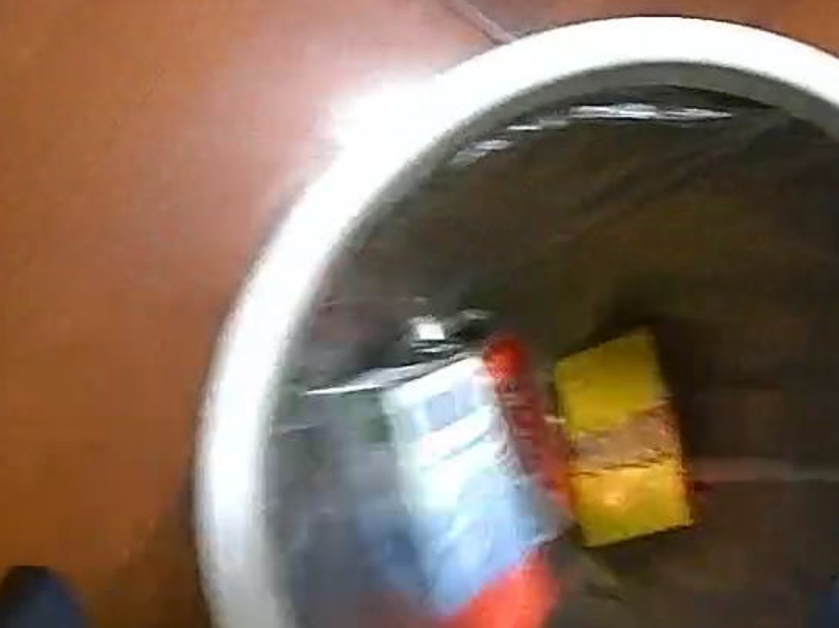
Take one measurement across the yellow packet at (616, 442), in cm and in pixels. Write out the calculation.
Actual size: about 9.6 cm
Endpoints: (592, 347), (640, 537)
Size in the image = sqrt((640 - 592)^2 + (537 - 347)^2) = 196 px
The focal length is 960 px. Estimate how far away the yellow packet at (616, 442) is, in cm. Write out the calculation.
Distance from the camera = focal length * actual size / size in the image = 960 * 9.6 / 196 = 47.0 cm
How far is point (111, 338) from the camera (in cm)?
47.1
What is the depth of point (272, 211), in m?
0.488
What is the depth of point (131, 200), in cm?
47.7
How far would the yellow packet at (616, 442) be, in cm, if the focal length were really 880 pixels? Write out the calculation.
Distance from the camera = focal length * actual size / size in the image = 880 * 9.6 / 196 = 43.1 cm
